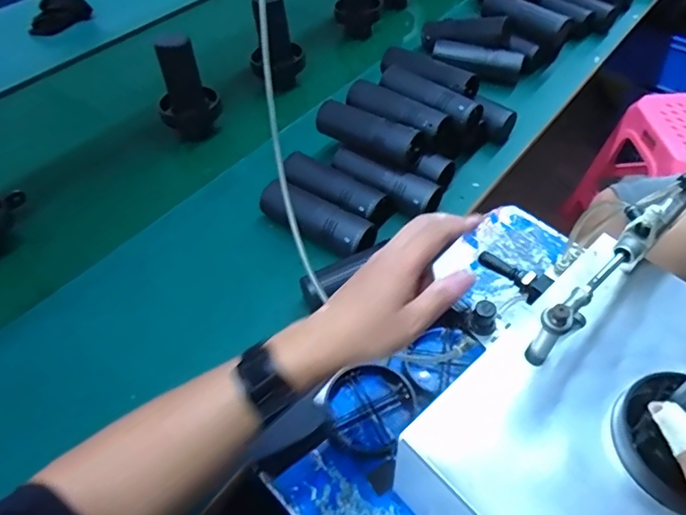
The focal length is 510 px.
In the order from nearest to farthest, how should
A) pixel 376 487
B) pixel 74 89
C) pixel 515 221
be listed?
pixel 376 487
pixel 515 221
pixel 74 89

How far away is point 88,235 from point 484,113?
2.078 feet

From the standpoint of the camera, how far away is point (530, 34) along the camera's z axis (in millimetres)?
914

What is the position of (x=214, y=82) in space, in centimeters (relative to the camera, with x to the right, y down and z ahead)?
(-24.7, -33.6, 96.9)

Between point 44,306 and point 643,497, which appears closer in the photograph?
point 643,497

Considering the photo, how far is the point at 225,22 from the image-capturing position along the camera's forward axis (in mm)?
1093

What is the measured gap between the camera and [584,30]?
1042 mm

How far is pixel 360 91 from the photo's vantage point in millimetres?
769

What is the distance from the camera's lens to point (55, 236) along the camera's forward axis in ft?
2.469

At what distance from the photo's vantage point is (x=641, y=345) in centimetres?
44.0

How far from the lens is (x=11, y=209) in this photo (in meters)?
0.738

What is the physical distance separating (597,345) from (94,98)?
1.051 m

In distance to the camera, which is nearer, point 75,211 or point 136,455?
point 136,455

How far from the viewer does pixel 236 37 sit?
1.026 meters

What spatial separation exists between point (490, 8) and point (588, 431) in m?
0.824

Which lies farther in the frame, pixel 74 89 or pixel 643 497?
pixel 74 89

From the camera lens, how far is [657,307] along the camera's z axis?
1.519ft

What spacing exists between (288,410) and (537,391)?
8.01 inches

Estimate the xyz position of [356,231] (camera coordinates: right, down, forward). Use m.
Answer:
(0.018, -0.034, 0.657)

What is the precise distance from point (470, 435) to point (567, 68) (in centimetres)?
83.6

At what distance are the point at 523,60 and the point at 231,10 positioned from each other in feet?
2.077

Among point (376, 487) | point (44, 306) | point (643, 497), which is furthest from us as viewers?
point (44, 306)

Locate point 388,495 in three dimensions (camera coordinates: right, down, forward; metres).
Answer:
(0.046, 0.237, 0.522)
